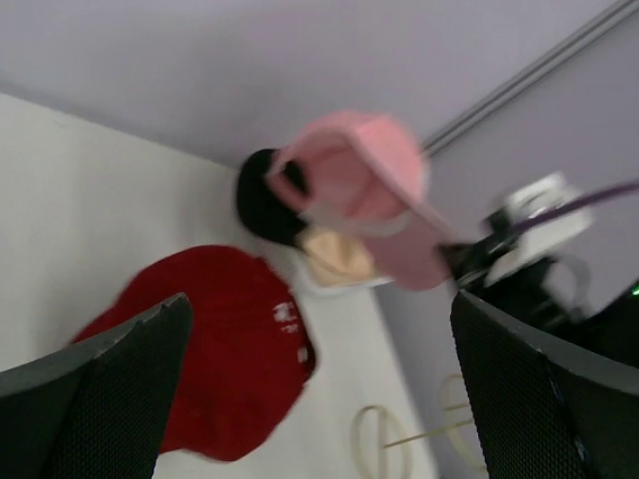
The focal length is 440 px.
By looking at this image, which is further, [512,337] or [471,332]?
[471,332]

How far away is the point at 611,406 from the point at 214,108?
0.72 metres

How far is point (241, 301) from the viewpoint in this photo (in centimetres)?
34.8

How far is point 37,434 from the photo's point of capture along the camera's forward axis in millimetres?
71

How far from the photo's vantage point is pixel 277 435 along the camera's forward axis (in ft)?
1.99

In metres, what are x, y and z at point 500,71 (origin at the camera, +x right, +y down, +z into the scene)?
(0.339, -0.317, 0.822)

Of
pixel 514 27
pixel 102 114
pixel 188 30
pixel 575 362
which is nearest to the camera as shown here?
pixel 575 362

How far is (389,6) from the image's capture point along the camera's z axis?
2.070 feet

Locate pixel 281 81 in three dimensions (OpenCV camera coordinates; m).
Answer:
(-0.061, -0.252, 0.701)

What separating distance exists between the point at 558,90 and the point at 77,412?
0.96 metres

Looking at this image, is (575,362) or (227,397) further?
(227,397)

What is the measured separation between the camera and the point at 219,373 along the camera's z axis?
32.7 centimetres

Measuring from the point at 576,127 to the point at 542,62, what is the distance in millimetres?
139

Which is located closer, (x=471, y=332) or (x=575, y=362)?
(x=575, y=362)

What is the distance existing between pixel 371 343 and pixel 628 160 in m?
0.56

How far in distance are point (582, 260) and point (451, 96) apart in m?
0.39

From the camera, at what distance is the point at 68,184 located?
0.56 m

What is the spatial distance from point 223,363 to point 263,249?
1.424ft

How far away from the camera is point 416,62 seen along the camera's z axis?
0.74m

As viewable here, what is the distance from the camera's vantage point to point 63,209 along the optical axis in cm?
54.3

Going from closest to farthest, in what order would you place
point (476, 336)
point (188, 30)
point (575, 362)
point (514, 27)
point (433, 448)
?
point (575, 362)
point (476, 336)
point (188, 30)
point (514, 27)
point (433, 448)

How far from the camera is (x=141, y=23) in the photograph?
1.811 feet

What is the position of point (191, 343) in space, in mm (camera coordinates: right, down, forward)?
(-94, 76, 321)
